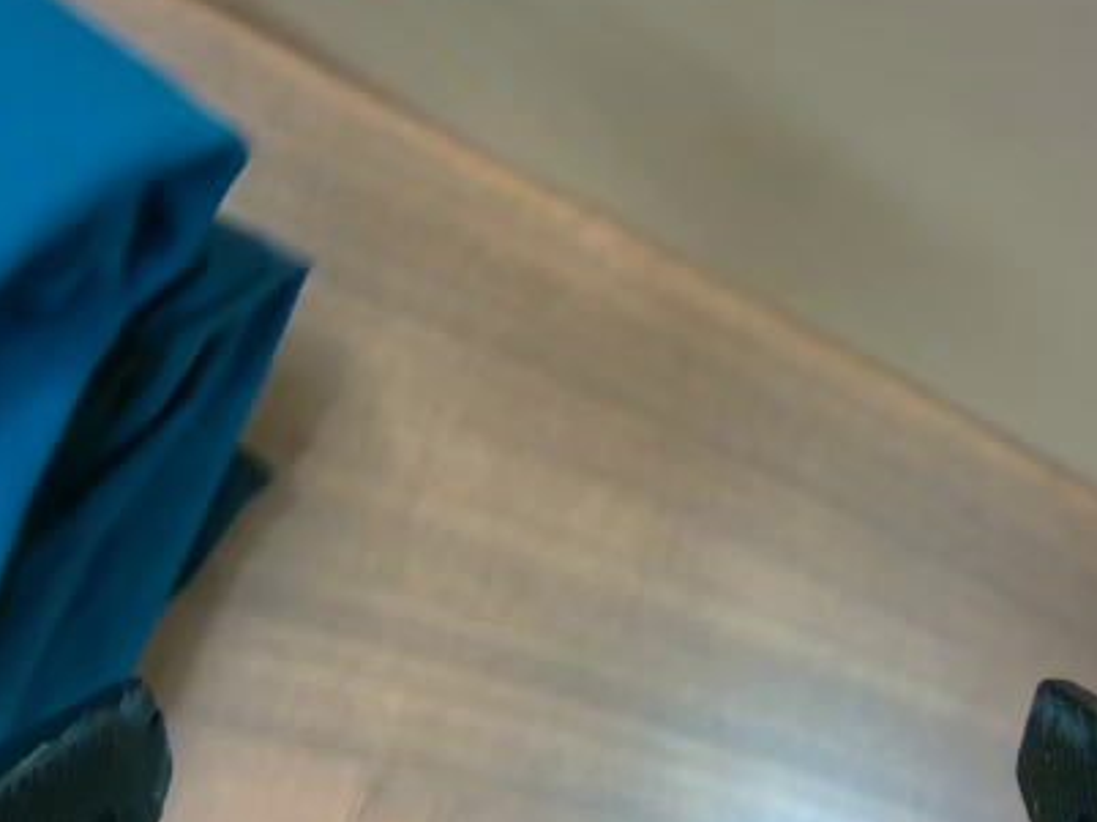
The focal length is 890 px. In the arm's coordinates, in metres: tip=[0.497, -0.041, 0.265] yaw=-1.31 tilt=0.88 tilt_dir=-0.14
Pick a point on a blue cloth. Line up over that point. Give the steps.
Blue cloth: at (4, 326)
Going straight down, the gripper lands at: (274, 715)
Offset right in the picture ≈ -0.087 m
Offset up in the picture ≈ 0.084 m
Picture right, in the arm's axes = (cos(yaw), sin(yaw)) = (cos(-1.31), sin(-1.31)) = (0.258, -0.966)
Picture up, in the arm's axes = (-sin(yaw), cos(yaw)) = (0.966, 0.258)
Move = offset right × picture right + offset up × picture up = -0.087 × (0.258, -0.966) + 0.084 × (0.966, 0.258) = (0.059, 0.106) m
Goal = tip + move = (0.497, -0.041) + (0.059, 0.106) = (0.556, 0.065) m
Length of the move = √(0.059² + 0.106²) = 0.121 m
Already lined up (within 0.02 m)? 0.121 ≥ 0.02, so no
